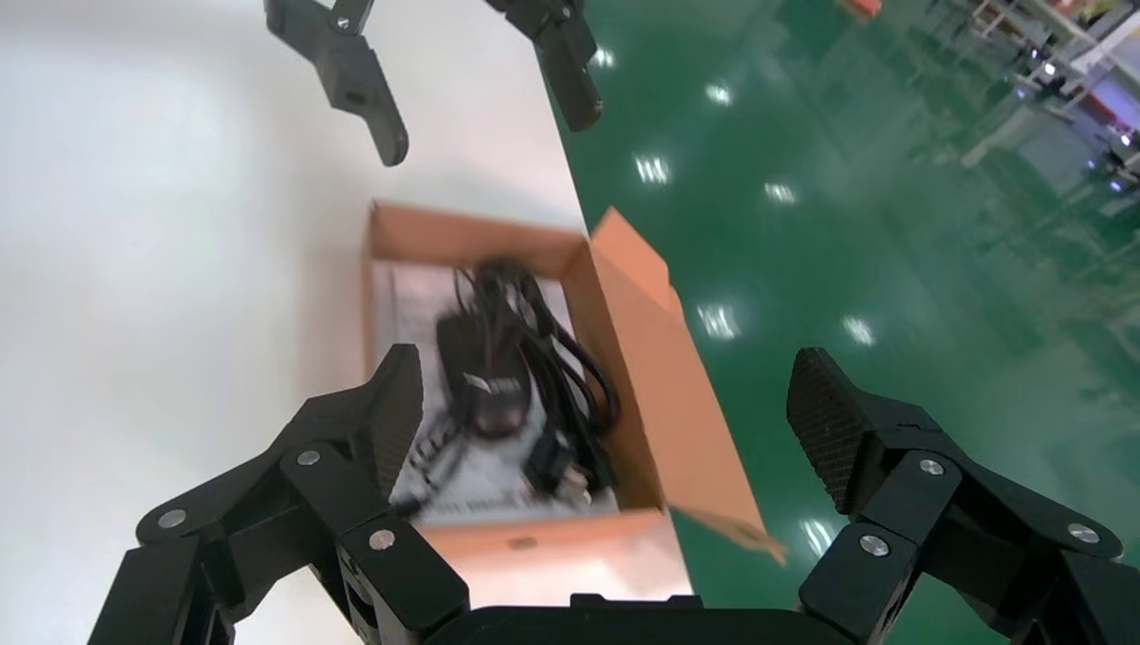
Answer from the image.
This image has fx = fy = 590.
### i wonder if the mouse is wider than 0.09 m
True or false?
false

